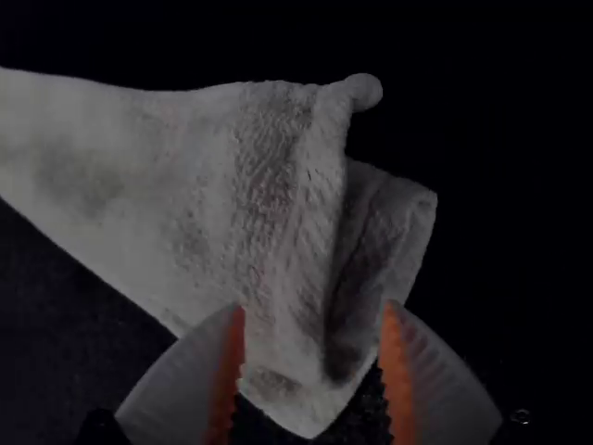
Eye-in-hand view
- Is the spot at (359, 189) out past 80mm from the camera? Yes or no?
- Yes.
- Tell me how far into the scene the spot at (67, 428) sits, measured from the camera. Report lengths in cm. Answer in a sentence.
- Seen from the camera, the spot at (67, 428) lies at a depth of 27.6cm.
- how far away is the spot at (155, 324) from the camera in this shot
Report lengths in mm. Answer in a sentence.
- The spot at (155, 324) sits 234mm from the camera.
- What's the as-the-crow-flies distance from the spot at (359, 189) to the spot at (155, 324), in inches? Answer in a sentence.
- Going straight from the spot at (359, 189) to the spot at (155, 324) covers 5.5in.
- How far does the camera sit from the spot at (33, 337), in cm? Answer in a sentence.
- Looking through the camera, the spot at (33, 337) is about 29.7cm away.
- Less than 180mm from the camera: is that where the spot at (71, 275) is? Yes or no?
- No.
